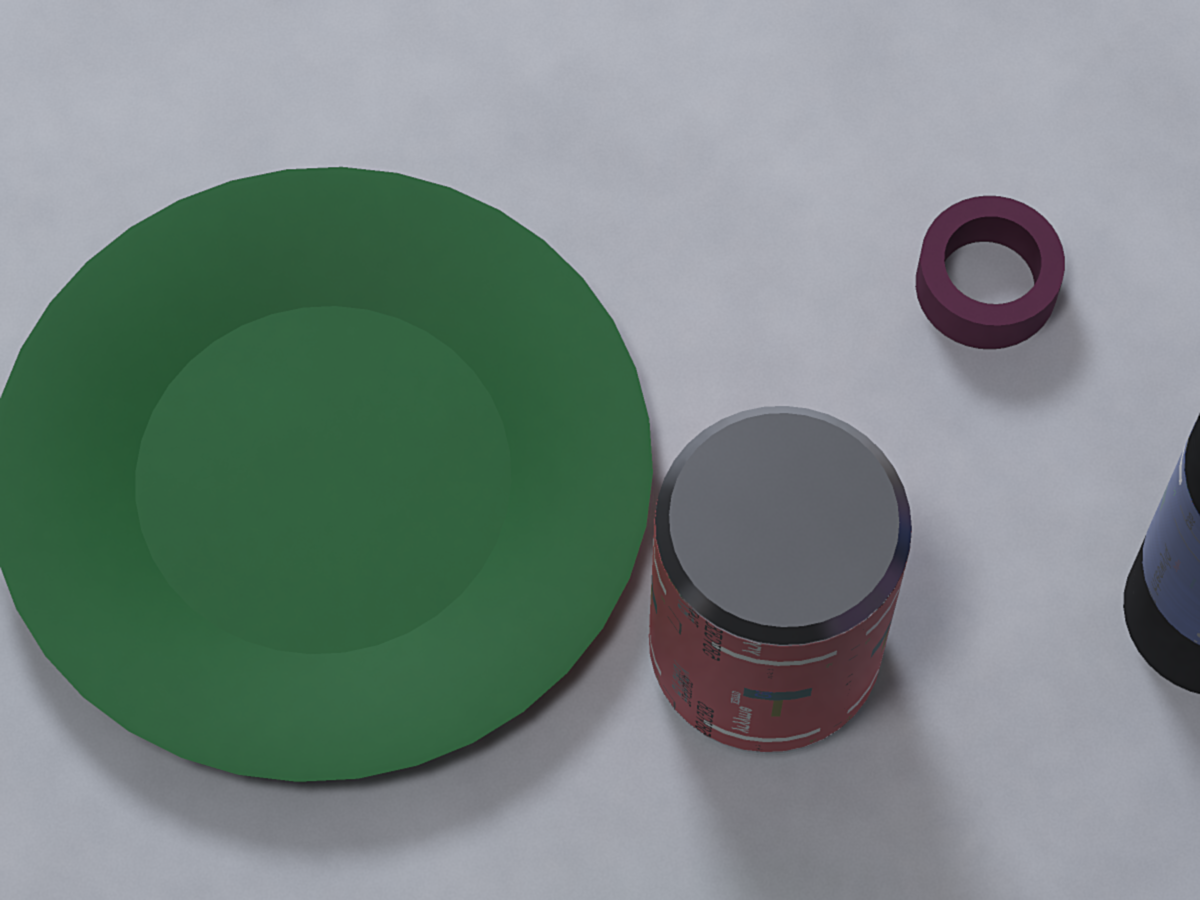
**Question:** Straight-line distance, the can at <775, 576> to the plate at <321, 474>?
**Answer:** approximately 19.1 cm

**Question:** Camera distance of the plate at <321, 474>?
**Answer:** approximately 104.0 cm

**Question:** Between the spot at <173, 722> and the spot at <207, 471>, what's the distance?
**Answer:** approximately 8.9 cm

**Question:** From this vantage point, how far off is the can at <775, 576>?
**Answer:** approximately 91.4 cm

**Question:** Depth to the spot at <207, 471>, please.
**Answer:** approximately 104.1 cm

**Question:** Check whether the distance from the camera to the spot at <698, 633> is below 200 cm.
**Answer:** yes

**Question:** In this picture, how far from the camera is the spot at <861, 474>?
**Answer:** approximately 92.6 cm

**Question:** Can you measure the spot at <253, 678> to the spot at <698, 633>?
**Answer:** approximately 16.0 cm

